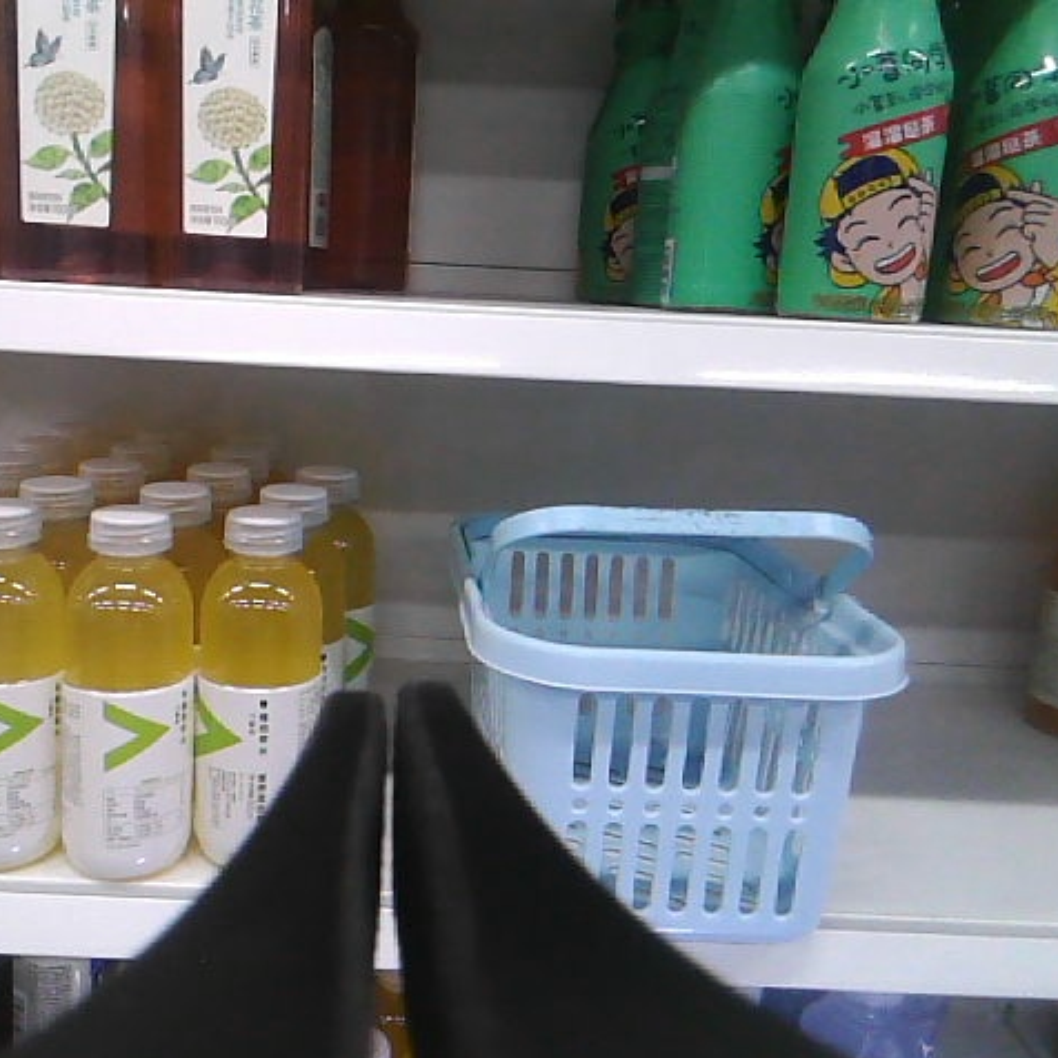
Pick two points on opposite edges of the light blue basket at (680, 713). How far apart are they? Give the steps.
Physical size ≈ 20.1 cm
Edge pixels: (680, 512), (680, 934)
Size in pixels = 934 − 512 = 422 px
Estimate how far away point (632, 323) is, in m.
0.48
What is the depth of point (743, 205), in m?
0.55
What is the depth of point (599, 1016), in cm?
6.2
